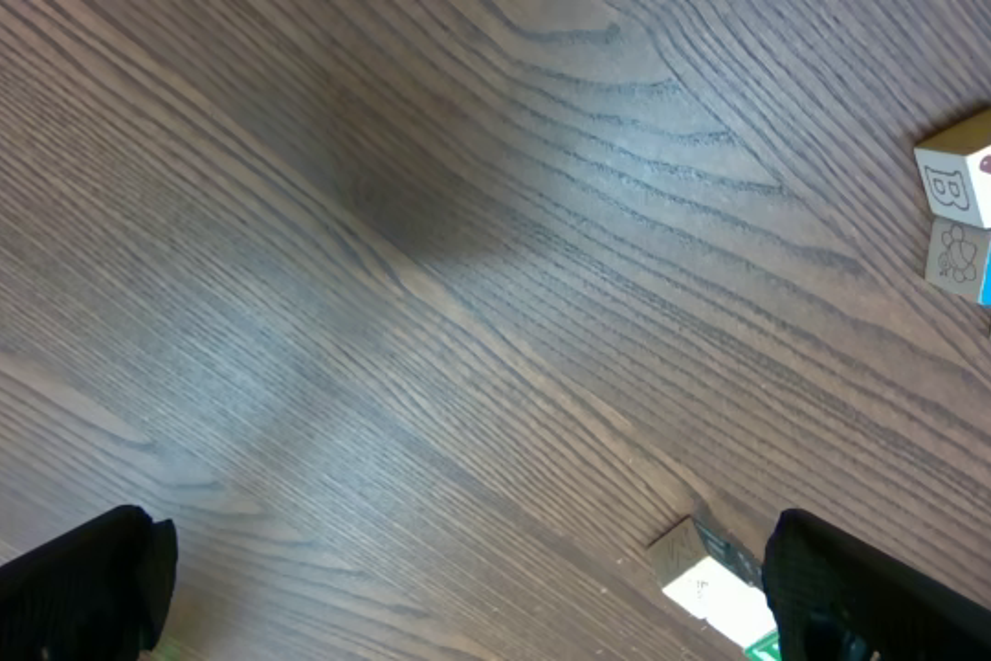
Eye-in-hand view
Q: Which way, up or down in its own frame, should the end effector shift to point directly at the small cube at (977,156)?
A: up
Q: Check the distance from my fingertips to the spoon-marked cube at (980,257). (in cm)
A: 24.5 cm
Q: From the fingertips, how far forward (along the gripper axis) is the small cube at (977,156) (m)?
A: 0.141 m
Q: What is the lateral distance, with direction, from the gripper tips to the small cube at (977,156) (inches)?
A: 7.3 in right
